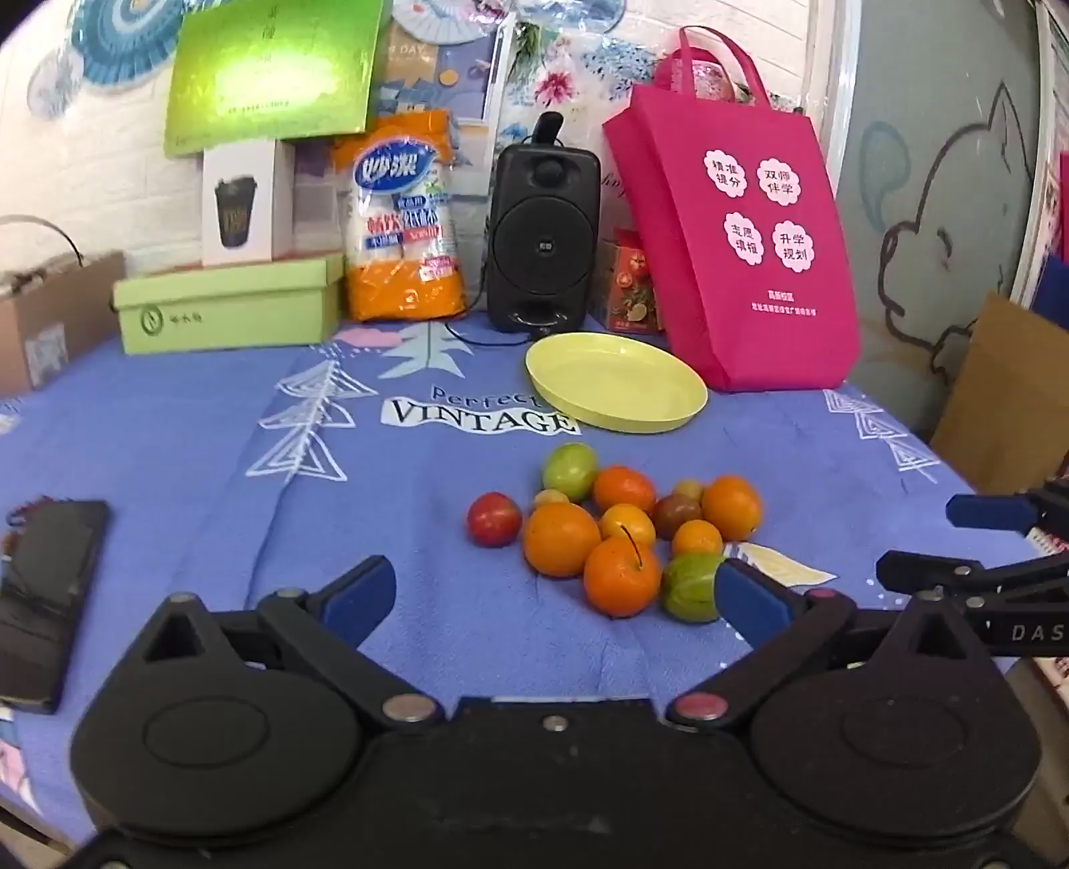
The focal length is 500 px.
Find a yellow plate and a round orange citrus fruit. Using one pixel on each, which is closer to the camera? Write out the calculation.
Yellow plate: at (610, 382), depth ~ 53.0 cm
Round orange citrus fruit: at (562, 535), depth ~ 28.2 cm
Compare the depths: 28.2 < 53.0
Answer: round orange citrus fruit
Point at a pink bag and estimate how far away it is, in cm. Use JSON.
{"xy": [725, 185], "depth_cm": 53.9}
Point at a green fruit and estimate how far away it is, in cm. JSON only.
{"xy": [688, 580], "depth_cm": 25.7}
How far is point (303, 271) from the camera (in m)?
0.487
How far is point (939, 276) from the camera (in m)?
0.888
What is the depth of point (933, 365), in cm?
102.7
